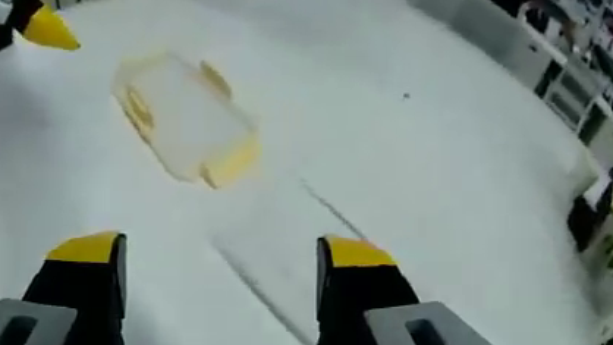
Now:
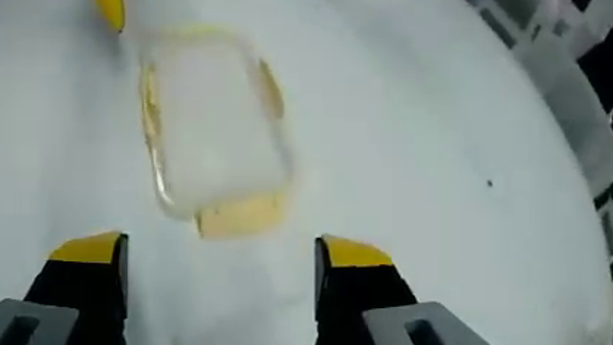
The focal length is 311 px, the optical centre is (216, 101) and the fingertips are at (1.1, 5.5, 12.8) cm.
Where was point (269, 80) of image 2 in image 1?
[213, 74]
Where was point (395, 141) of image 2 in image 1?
[321, 91]
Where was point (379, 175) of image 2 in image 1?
[316, 117]
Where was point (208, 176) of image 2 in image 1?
[197, 149]
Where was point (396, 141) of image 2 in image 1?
[322, 91]
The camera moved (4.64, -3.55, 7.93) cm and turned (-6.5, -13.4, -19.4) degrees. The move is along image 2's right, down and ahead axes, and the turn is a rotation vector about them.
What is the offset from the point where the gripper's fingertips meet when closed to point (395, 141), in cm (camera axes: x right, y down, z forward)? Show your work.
Same point in image 1: (321, 91)
Lens distortion: too large to triangulate
Depth by eye ≈ 27.3 cm
Right of the camera ≈ 17.8 cm
Down from the camera ≈ 4.0 cm
Offset = (right, down, depth) − fingertips = (17.8, 4.0, 27.3) − (1.1, 5.5, 12.8) = (16.7, -1.5, 14.5) cm
Between the fingers? no
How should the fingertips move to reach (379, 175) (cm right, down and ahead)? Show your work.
Same point in image 1: (316, 117)
Lens distortion: too large to triangulate
Depth by eye ≈ 24.4 cm
Right of the camera ≈ 14.4 cm
Down from the camera ≈ 6.6 cm
Offset = (right, down, depth) − fingertips = (14.4, 6.6, 24.4) − (1.1, 5.5, 12.8) = (13.3, 1.1, 11.6) cm
Between the fingers? no
